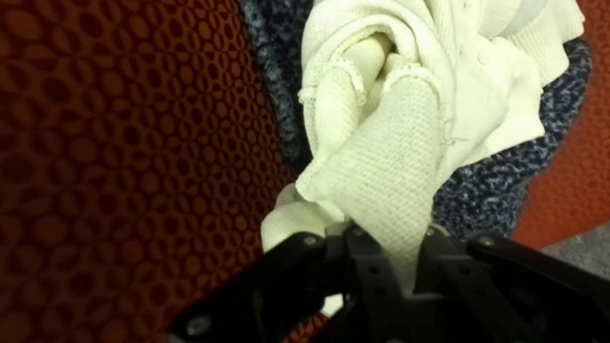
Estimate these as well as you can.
**From the viewpoint of this shot, is the shirt at [381, 157] under 6 cm away? Answer yes or no.**
No.

**From the viewpoint of this shot, is point [536, 211] under 90 cm away? Answer yes or no.**
Yes.

**From the viewpoint of this shot, is point [305, 237] under 20 cm away? Answer yes or no.**
Yes.

**From the viewpoint of this shot, is point [216, 206] under 10 cm away? Answer yes or no.**
No.

**From the viewpoint of this shot, is point [118, 138] under 9 cm away? Answer yes or no.**
No.

**From the viewpoint of this shot, is point [22, 88] under 30 cm away? Answer yes or no.**
Yes.

**For the log: distance between point [22, 88] and the shirt at [381, 157]? In centimeters, please.**
16.0 cm.

